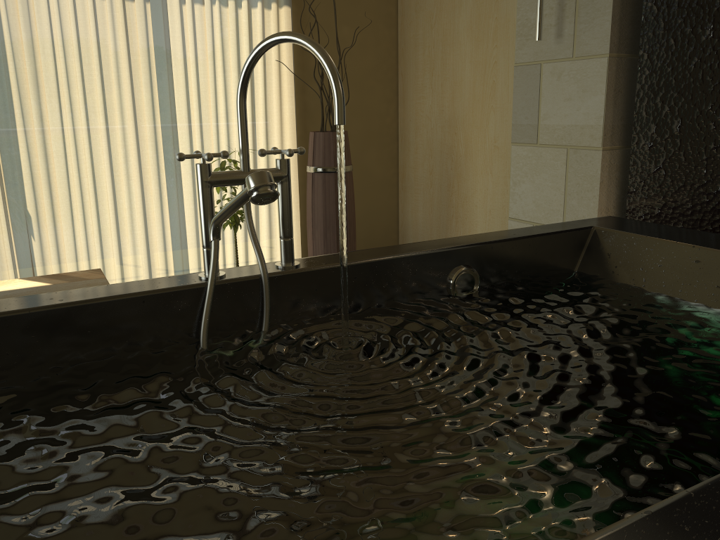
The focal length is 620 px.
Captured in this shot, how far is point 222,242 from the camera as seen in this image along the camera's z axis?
11.4 ft

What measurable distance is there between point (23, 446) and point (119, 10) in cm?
269

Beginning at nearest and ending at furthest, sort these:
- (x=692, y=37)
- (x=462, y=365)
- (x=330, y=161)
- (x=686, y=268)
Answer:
(x=462, y=365), (x=686, y=268), (x=692, y=37), (x=330, y=161)

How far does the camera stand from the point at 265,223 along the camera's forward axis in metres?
3.57

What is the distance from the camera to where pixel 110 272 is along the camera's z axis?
3.19m

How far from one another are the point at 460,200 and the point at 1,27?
92.6 inches

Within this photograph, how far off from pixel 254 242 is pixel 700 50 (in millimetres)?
1461

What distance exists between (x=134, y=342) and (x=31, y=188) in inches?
86.4

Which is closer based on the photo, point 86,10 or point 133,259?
point 86,10

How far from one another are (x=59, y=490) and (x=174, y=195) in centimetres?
270

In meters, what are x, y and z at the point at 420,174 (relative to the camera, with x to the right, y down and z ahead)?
(0.36, -0.52, 3.74)

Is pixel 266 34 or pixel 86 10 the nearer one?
pixel 86 10

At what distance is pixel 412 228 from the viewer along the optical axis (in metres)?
3.90

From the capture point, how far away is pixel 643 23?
198 centimetres

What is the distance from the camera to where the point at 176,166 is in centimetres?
325

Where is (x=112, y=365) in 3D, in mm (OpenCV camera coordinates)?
(-439, 187, 1105)

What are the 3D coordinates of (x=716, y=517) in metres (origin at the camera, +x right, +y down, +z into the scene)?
(0.28, 0.20, 0.49)

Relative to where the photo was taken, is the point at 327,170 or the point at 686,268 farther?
the point at 327,170

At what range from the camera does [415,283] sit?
4.74 ft

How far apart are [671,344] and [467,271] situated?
49 centimetres

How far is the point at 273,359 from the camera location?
1123 mm

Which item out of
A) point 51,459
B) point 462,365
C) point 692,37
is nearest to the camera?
point 51,459

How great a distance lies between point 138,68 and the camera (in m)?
3.07
